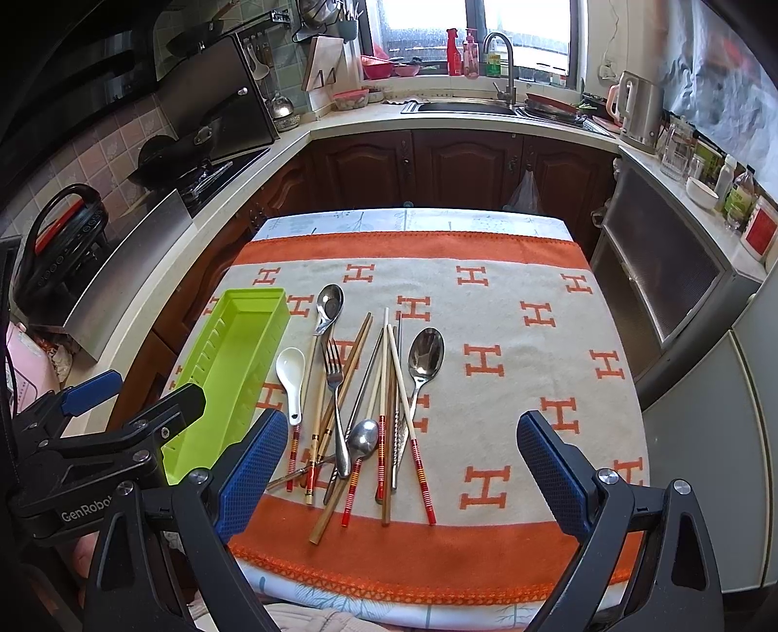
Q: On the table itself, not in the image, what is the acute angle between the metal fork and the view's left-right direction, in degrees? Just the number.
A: 78
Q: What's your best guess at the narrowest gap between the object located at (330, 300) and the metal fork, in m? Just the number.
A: 0.023
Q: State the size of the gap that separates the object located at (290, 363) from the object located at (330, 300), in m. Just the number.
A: 0.034
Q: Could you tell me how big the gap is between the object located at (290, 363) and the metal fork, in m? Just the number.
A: 0.024
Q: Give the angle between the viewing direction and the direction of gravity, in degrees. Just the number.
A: 41
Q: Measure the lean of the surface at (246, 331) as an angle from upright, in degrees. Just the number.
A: 89
